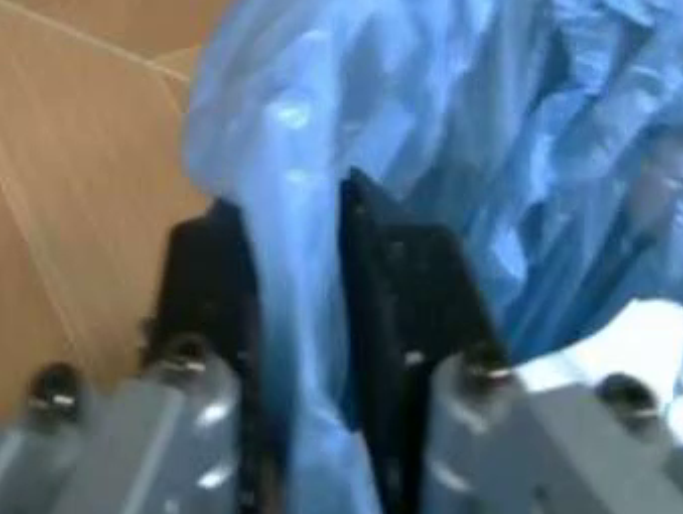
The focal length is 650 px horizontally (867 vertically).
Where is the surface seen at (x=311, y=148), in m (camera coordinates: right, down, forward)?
(-0.005, -0.014, 0.114)

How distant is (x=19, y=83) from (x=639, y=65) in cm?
41.8

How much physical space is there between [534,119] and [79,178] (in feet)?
1.112

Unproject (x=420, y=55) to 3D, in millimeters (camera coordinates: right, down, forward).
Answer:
(19, -38, 168)

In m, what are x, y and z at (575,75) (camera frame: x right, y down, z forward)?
(0.066, -0.039, 0.197)

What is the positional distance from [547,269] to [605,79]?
45 millimetres

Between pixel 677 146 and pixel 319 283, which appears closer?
pixel 319 283

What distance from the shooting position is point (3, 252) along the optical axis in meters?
0.389

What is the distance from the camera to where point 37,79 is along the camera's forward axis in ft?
1.527

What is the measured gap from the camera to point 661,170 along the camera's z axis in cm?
20.5

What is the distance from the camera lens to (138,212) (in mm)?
444

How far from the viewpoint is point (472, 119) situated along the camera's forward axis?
0.620ft

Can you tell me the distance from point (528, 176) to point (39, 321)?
0.301m

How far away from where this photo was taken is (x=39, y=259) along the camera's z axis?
0.397 metres

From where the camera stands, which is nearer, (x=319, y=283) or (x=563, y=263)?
(x=319, y=283)

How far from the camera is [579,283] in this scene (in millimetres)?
215

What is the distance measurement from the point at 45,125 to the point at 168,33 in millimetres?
137

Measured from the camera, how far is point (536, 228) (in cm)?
20.9

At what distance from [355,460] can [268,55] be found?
62 mm

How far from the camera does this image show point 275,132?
11.1 cm
